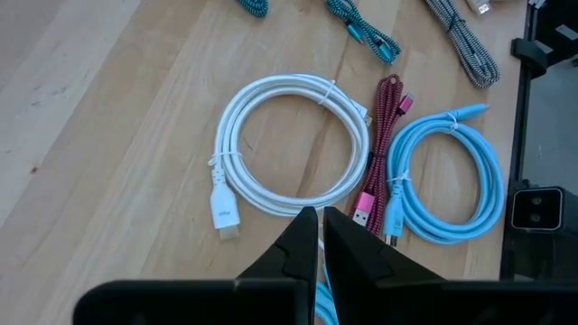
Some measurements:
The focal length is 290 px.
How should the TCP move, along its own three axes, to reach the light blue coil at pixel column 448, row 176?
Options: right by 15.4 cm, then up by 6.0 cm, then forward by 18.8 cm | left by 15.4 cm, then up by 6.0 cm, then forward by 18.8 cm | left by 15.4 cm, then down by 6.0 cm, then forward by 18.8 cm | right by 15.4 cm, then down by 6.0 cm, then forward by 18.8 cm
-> right by 15.4 cm, then down by 6.0 cm, then forward by 18.8 cm
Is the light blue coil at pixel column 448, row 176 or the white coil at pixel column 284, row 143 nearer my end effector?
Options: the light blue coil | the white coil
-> the white coil
